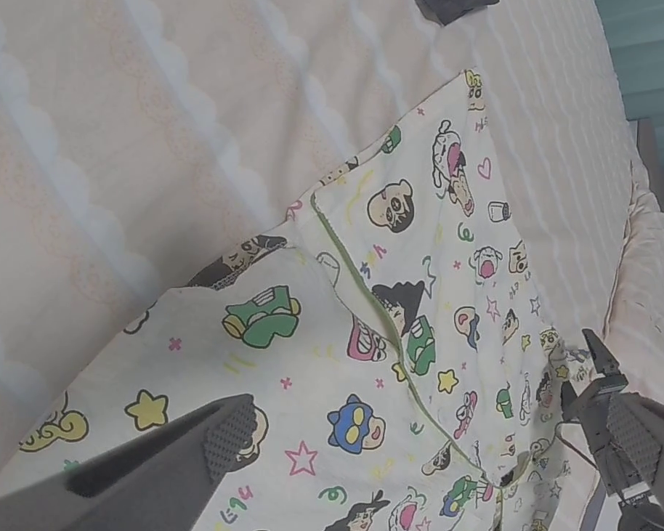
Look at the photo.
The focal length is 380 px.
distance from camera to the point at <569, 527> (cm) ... 63.6
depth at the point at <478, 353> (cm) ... 36.1
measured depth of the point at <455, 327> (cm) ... 33.4
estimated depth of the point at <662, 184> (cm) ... 118.2
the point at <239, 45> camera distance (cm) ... 20.5
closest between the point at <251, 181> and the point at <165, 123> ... point at <165, 123>
